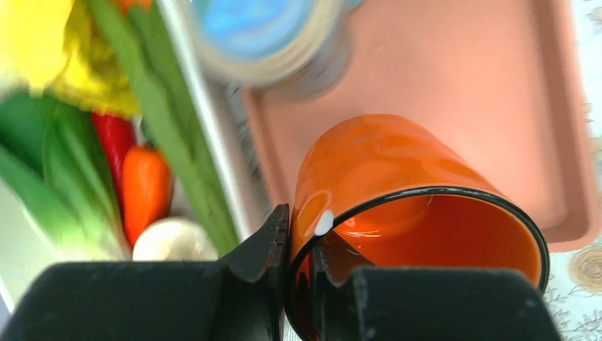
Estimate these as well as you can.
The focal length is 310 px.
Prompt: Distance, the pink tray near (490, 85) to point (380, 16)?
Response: My estimate is 9.8 centimetres.

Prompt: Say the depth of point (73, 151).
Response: Close to 26.6 centimetres.

